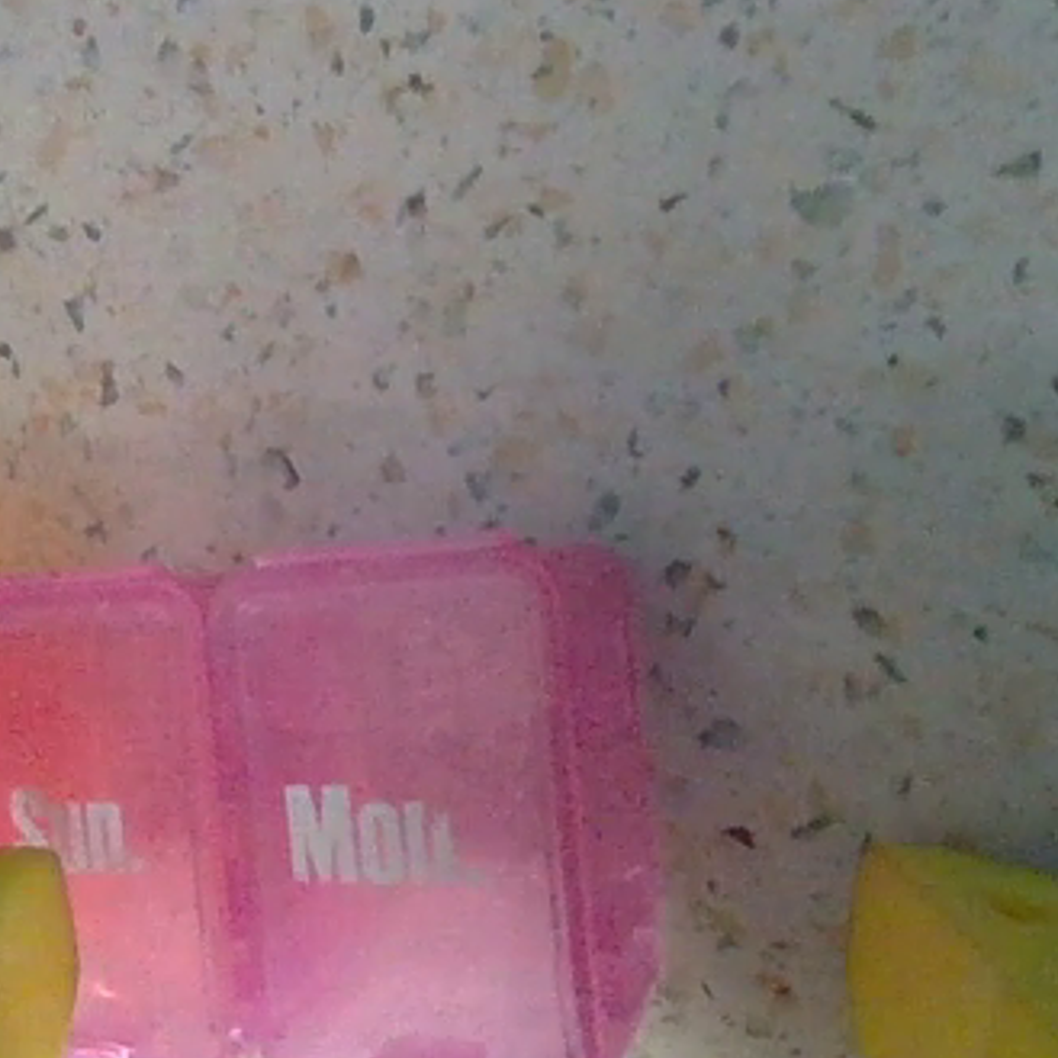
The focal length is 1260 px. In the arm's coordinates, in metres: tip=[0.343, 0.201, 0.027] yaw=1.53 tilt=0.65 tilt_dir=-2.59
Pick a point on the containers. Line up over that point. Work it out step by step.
Containers: pixel (371, 834)
Going straight down, the gripper lands at: (457, 911)
Error right in the picture: about -0.006 m
Error up in the picture: about 0.006 m
Picture right, in the arm's axes = (cos(yaw), sin(yaw)) = (cos(1.53), sin(1.53)) = (0.041, 0.999)
Picture up, in the arm's axes = (-sin(yaw), cos(yaw)) = (-0.999, 0.041)
Move = error right * picture right + error up * picture up = -0.006 * (0.041, 0.999) + 0.006 * (-0.999, 0.041) = (-0.006, -0.006) m
Target = tip + move = (0.343, 0.201) + (-0.006, -0.006) = (0.337, 0.195) m
Distance to move = sqrt((-0.006)^2 + (-0.006)^2) = 0.008 m
Lined up already (within 0.02 m)? 0.008 < 0.02, so yes
